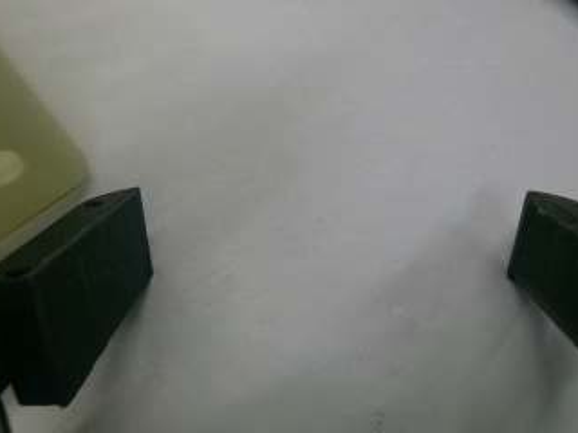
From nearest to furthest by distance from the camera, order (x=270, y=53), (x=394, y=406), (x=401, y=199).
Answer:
(x=394, y=406)
(x=401, y=199)
(x=270, y=53)

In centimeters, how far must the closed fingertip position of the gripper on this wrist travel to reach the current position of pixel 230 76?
5.8

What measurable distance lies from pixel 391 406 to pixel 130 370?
5.8 centimetres

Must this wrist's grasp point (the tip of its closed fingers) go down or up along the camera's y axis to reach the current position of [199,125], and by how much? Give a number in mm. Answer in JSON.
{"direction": "up", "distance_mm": 29}

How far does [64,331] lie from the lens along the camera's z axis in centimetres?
6.2

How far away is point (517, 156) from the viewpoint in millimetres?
111

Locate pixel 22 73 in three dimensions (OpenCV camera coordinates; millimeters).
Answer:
(-83, -45, 125)

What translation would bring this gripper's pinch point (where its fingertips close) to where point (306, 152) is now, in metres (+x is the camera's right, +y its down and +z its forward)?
(-0.010, -0.020, 0.001)

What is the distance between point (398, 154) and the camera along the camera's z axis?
11.1 cm

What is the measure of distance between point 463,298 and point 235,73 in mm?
93

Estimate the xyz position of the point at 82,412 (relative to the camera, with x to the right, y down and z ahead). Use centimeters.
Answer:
(-4.4, 4.2, 8.6)

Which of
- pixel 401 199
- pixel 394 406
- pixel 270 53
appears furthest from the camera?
pixel 270 53

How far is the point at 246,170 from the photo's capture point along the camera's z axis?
110 mm

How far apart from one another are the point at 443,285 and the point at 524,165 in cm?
4.6

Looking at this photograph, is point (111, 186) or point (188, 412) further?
point (111, 186)

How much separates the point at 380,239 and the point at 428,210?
0.016 metres

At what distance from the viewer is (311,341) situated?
9.0 centimetres

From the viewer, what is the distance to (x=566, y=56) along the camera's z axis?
0.128 meters

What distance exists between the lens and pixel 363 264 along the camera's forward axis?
0.098 meters

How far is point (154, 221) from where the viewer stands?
10.4 centimetres

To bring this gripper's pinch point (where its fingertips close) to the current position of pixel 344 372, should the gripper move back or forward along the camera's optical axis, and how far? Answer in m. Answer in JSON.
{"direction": "back", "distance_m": 0.024}

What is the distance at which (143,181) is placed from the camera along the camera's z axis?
0.356 ft

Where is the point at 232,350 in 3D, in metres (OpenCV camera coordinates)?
(-0.013, 0.031, 0.090)

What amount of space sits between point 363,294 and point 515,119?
74mm

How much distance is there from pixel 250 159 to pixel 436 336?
67 millimetres

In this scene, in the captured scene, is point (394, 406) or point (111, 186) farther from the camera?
point (111, 186)

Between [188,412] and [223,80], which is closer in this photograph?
[188,412]
